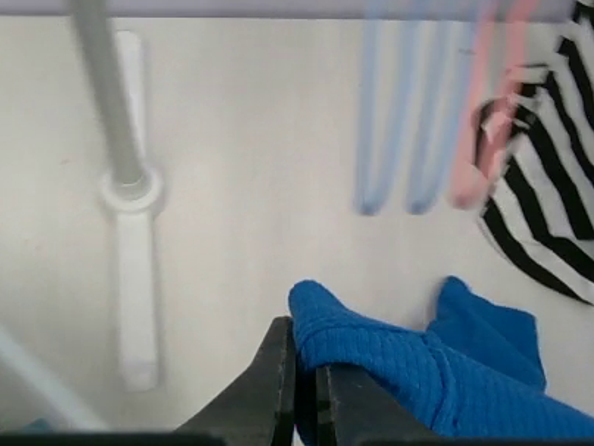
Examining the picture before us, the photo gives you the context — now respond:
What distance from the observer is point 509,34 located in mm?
709

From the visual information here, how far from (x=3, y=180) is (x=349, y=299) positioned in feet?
1.127

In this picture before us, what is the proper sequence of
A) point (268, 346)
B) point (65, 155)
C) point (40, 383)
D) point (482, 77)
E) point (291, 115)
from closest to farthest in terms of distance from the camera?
point (268, 346)
point (40, 383)
point (65, 155)
point (291, 115)
point (482, 77)

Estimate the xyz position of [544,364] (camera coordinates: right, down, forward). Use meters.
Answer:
(0.232, 0.132, 0.517)

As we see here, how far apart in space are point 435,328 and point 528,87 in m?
0.312

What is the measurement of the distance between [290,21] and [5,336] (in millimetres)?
467

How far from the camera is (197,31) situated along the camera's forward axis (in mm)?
660

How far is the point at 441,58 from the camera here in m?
0.680

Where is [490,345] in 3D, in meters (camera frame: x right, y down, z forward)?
(0.170, 0.107, 0.489)

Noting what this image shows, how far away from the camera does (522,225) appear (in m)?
0.572

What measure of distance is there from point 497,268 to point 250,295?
245 millimetres

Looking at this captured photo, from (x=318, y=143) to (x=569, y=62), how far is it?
0.250 meters

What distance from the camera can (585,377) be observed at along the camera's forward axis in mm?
514

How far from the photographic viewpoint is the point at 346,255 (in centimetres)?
55.0

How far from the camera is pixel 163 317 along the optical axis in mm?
505

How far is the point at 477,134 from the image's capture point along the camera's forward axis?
0.628 meters

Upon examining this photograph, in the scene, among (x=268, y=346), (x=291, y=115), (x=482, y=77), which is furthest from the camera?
(x=482, y=77)

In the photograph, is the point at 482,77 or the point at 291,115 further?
the point at 482,77

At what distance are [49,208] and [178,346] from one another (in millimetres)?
182

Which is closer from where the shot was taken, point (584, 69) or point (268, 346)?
point (268, 346)

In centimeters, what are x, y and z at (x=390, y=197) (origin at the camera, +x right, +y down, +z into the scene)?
(9.5, -2.5, 58.4)

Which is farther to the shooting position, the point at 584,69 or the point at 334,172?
the point at 334,172

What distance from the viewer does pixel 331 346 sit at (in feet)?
0.380
